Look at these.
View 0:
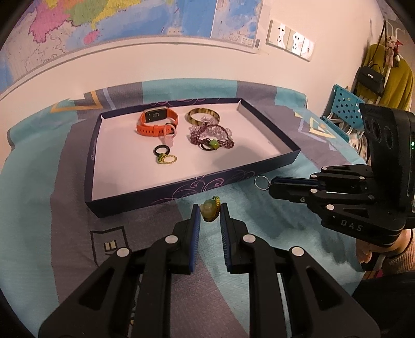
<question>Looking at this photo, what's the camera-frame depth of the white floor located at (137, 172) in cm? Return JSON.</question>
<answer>{"value_cm": 18.4}</answer>
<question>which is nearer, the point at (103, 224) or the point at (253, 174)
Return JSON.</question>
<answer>{"value": "point at (103, 224)"}</answer>
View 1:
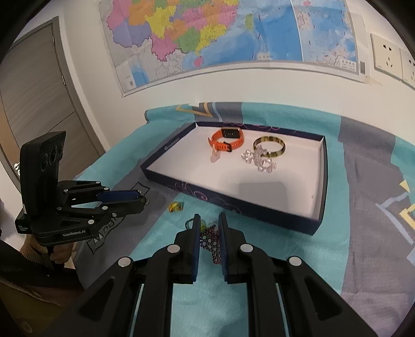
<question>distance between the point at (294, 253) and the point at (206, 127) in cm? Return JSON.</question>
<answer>{"value_cm": 32.2}</answer>
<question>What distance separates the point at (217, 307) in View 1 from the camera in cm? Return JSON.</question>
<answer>{"value_cm": 11.7}</answer>
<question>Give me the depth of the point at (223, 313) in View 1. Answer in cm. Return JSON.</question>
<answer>{"value_cm": 11.2}</answer>
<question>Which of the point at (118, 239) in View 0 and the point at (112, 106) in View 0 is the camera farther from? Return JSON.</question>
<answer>{"value": "point at (112, 106) in View 0"}</answer>
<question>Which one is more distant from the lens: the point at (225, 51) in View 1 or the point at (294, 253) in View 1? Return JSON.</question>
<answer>{"value": "point at (225, 51) in View 1"}</answer>
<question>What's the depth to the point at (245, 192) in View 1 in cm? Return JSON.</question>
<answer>{"value_cm": 21.6}</answer>
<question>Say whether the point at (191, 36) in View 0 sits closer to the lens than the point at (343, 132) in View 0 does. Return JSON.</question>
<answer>{"value": true}</answer>
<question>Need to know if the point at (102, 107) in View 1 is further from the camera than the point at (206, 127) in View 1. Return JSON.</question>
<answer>{"value": true}</answer>
